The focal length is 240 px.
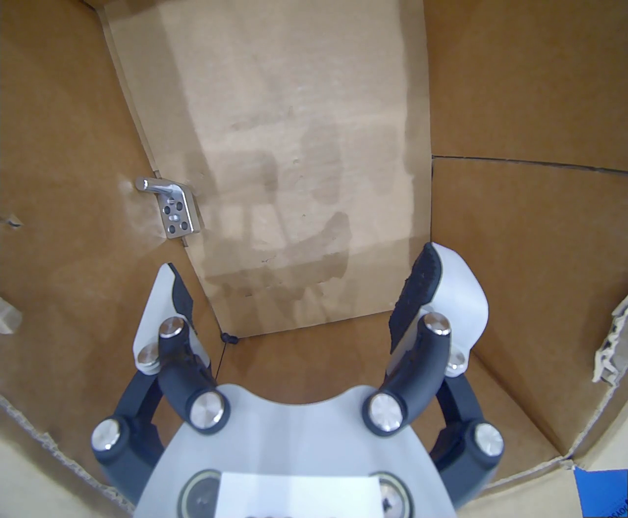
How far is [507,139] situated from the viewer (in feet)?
0.38

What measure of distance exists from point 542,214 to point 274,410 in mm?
146

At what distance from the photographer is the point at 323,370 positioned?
200 mm

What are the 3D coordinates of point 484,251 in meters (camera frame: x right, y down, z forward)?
(0.121, 0.001, 0.150)

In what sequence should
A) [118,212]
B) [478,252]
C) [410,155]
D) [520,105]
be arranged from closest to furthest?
1. [520,105]
2. [118,212]
3. [478,252]
4. [410,155]

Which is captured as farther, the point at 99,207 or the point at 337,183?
the point at 337,183

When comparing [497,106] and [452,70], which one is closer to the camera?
[497,106]

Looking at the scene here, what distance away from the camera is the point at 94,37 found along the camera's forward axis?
0.13m

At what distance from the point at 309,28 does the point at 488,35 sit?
107mm

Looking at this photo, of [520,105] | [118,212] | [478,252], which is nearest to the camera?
[520,105]

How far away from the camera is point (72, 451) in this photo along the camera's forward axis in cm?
7.9

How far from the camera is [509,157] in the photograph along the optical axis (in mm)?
117

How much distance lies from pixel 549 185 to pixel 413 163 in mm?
100

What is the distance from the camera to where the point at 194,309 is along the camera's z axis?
0.654 feet

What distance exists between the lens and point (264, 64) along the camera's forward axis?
15.5 centimetres

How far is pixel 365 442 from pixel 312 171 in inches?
6.74

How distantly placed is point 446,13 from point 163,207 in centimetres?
23.0

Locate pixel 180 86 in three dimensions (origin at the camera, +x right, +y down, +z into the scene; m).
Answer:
(-0.086, -0.114, 0.157)

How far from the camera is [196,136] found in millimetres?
171

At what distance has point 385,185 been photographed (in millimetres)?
192

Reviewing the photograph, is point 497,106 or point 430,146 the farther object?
point 430,146

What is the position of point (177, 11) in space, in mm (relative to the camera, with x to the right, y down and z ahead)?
(-82, -155, 139)

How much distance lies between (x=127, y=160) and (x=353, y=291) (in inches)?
8.21
